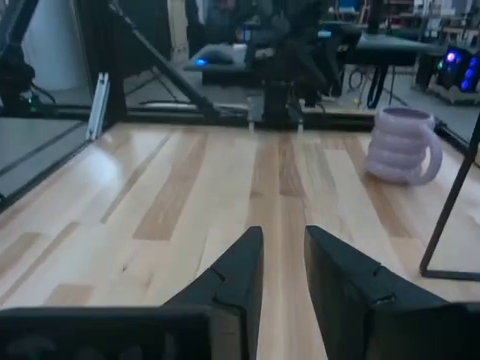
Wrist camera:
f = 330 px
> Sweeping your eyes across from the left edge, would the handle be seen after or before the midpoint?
After.
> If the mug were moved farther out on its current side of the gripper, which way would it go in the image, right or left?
Right.
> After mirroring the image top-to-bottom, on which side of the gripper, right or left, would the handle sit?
Right.
